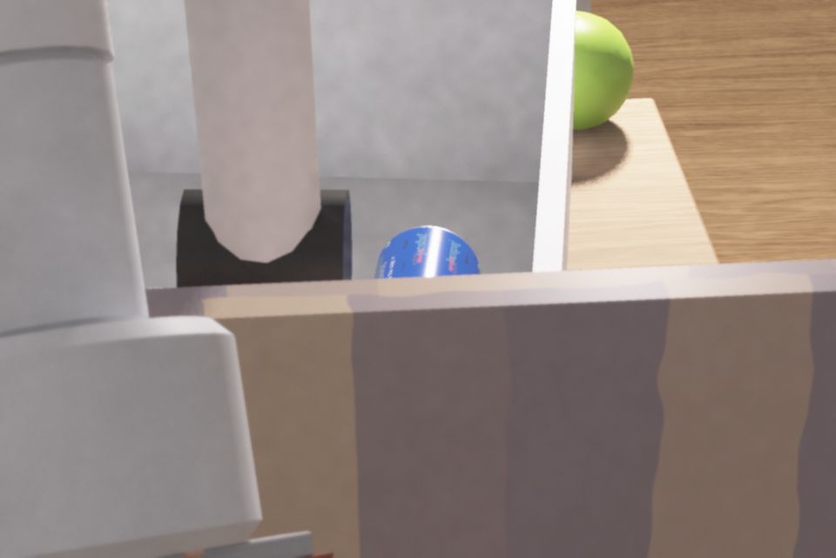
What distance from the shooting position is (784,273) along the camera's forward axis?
68.5 cm

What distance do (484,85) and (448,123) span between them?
0.105 ft

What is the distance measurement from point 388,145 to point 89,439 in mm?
817

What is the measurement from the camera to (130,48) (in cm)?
127.8

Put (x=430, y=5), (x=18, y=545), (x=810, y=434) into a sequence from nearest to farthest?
(x=18, y=545), (x=810, y=434), (x=430, y=5)

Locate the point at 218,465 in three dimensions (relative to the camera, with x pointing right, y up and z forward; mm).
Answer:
(-45, -42, 504)

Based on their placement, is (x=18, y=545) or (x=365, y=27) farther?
(x=365, y=27)

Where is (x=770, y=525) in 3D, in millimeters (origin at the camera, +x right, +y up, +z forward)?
(112, -78, 714)

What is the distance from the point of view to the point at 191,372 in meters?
0.50

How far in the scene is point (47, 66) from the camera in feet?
1.69

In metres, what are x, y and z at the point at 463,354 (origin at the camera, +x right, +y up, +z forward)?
(0.014, -0.023, 0.676)

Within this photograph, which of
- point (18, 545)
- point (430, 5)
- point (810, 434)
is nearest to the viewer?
point (18, 545)

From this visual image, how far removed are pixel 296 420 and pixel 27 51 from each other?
198 mm

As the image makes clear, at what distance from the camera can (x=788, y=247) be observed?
115.77 inches

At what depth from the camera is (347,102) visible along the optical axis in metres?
1.28

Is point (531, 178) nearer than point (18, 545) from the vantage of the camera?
No

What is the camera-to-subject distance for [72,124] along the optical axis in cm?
51.6

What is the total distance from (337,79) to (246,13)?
53.1cm

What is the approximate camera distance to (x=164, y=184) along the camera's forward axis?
1.30 m

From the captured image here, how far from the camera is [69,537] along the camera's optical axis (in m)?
0.48

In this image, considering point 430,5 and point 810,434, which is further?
point 430,5

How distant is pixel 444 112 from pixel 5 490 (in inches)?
32.04

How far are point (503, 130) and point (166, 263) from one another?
0.21 meters
